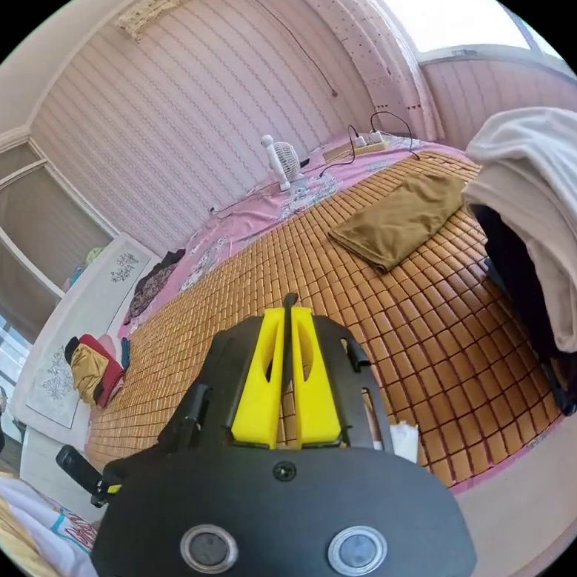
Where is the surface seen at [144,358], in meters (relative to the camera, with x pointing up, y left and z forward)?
(-0.317, 0.692, 0.815)

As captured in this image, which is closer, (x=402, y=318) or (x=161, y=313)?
(x=402, y=318)

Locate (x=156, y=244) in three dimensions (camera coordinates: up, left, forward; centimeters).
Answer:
(55.7, 155.7, 216.8)

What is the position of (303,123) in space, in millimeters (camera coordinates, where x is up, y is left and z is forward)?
(1483, -134, 1550)

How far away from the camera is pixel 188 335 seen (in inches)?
28.14

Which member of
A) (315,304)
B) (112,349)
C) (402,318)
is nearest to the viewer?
(402,318)

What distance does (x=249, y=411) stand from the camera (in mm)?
61

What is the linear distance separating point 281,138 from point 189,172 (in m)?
0.91

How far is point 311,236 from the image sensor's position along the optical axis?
0.68 metres

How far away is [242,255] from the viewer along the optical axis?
888 millimetres

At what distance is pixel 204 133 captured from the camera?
1.52 meters

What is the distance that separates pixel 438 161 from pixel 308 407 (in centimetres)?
92.7

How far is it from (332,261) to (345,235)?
0.09m

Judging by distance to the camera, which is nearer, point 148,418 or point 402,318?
point 402,318

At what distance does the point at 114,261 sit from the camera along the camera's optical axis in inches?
66.33

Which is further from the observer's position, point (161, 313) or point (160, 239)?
point (160, 239)

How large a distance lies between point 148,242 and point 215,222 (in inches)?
43.76

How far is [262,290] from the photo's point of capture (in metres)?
0.62

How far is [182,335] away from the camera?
29.36 inches

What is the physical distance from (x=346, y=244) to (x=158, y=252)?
96.22 inches

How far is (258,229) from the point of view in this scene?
100.5 cm

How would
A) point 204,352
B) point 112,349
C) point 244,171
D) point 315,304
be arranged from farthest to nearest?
point 244,171 > point 112,349 > point 204,352 > point 315,304

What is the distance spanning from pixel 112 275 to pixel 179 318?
145.1 centimetres
